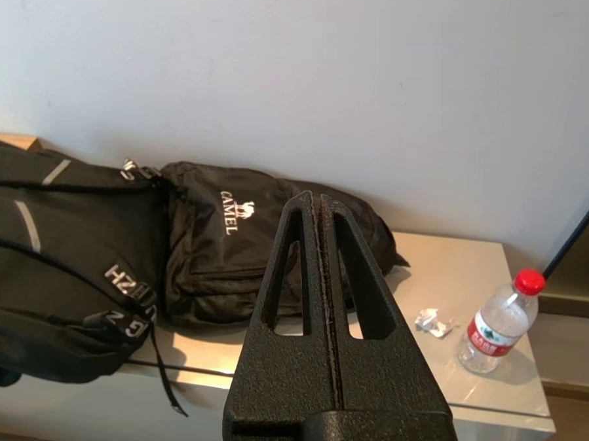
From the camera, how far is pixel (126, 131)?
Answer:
~74.9 cm.
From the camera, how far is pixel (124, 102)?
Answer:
~70.5 cm.
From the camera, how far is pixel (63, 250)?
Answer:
~51.5 cm.
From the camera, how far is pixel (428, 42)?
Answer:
~58.7 cm.
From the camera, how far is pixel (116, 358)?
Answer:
~53.6 cm.
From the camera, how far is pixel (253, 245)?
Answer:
~66.5 cm.
